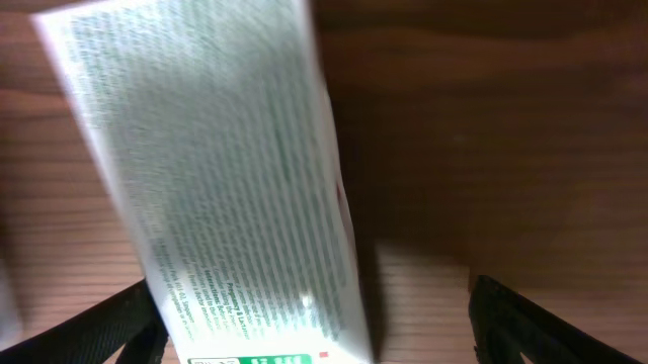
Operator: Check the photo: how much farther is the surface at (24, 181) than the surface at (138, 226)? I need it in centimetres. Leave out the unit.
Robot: 2.3
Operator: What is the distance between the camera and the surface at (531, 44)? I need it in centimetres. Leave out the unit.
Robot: 7.9
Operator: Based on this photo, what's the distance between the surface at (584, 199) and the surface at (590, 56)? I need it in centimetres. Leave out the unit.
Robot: 3.8
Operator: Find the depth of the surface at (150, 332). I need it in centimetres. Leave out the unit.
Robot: 8.3
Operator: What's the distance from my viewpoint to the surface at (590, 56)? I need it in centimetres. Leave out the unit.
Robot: 7.9
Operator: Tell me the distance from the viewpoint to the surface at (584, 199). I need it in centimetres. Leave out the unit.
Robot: 8.9
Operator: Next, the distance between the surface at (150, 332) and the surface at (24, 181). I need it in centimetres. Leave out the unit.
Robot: 6.0
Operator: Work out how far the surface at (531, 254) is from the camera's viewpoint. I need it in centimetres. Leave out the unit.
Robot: 9.5
